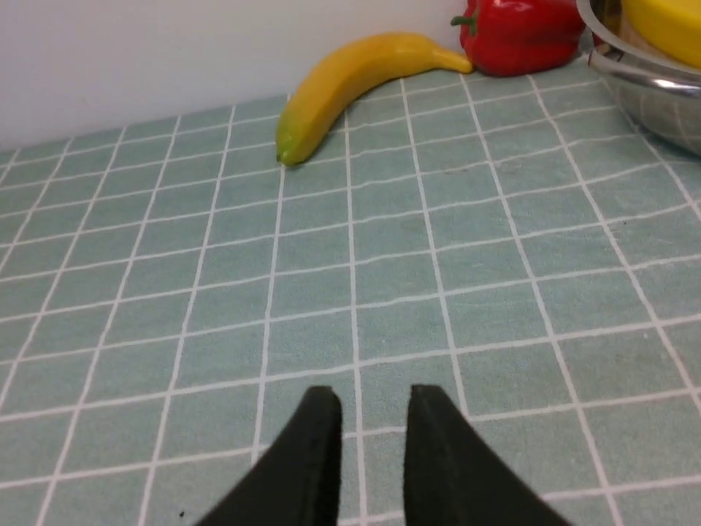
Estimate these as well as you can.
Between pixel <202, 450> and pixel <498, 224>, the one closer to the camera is pixel <202, 450>.
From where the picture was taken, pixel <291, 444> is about 9.2 cm away.
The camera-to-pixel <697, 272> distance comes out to 32.3 cm.
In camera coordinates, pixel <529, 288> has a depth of 33.5 cm.
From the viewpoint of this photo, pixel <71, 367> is 35.2 cm away.
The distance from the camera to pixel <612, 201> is 37.5 cm.
